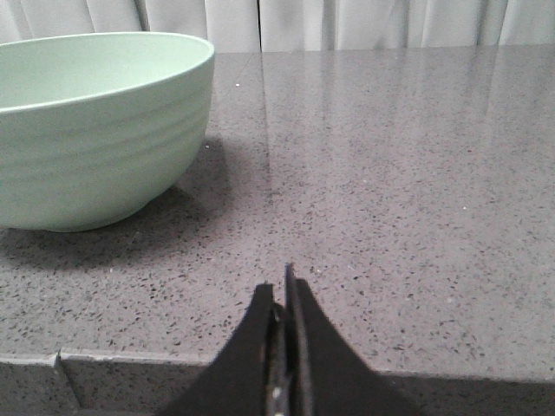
How should I move, left or right, to get my gripper in line with the bowl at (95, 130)?
[a] left
[b] right
[a]
How far back from the lens is the bowl?
[a] 43.3 centimeters
[b] 20.0 centimeters
[b]
If I want the jaws centered on the bowl vertically in the wrist view, how far up or down do I go?
[a] 3.0 centimeters up
[b] 3.0 centimeters down
[a]
